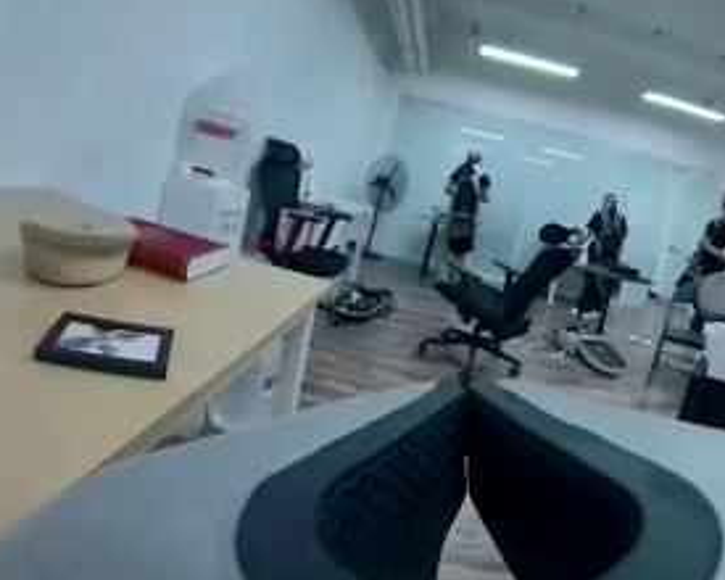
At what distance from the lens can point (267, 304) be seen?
2.653 feet

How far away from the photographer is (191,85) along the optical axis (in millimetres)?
1676

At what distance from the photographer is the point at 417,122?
17.338ft

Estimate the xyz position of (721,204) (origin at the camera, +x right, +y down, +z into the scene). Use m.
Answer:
(5.241, -0.988, 4.325)

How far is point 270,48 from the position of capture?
85.70 inches

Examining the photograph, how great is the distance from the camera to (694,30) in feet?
10.062

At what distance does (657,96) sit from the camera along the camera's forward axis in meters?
3.978

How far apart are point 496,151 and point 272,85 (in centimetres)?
370.3

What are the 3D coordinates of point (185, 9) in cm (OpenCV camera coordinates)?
(-81.9, -112.9, 141.1)

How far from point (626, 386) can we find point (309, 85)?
10.965 feet

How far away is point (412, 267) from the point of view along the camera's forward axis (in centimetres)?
540.8

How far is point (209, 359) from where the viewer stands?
1.835ft

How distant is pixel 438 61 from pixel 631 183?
3362 mm

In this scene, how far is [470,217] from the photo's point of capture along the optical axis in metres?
4.191

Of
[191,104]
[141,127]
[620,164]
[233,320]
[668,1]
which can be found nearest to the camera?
[233,320]

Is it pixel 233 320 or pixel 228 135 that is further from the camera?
pixel 228 135

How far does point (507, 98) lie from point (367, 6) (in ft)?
8.188

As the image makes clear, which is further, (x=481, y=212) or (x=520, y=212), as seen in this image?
(x=520, y=212)

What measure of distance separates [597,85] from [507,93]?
136.1 cm

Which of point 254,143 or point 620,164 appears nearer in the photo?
point 254,143

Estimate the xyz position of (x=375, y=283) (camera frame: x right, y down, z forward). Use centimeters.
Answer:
(13.4, -6.3, 423.9)

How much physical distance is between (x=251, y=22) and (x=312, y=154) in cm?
161.8

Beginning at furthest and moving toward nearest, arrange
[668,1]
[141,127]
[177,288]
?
[668,1], [141,127], [177,288]
